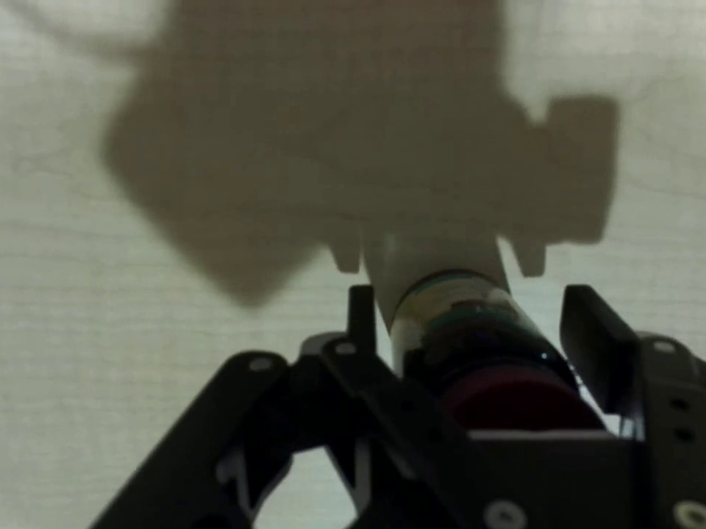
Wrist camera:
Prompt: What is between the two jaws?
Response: a dark bottle with a red top

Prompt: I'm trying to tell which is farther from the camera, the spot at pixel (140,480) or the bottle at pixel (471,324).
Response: bottle at pixel (471,324)

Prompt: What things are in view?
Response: bottle, black gripper, pale surface, shadow

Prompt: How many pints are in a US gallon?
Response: 8 pints

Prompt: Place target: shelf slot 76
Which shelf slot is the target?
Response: slot 76

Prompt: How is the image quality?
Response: The image is dim and somewhat blurry.

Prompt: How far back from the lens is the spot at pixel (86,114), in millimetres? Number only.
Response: 200

